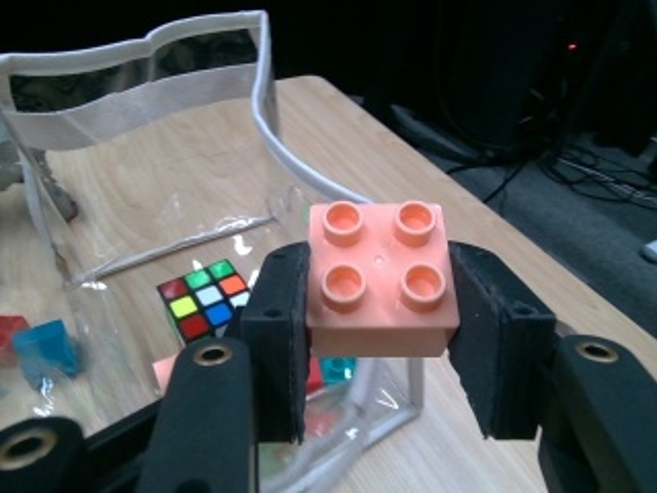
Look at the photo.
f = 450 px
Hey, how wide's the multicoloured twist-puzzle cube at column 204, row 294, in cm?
The multicoloured twist-puzzle cube at column 204, row 294: about 5.5 centimetres.
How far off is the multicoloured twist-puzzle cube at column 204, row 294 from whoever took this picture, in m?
The multicoloured twist-puzzle cube at column 204, row 294 sits about 0.315 metres away.
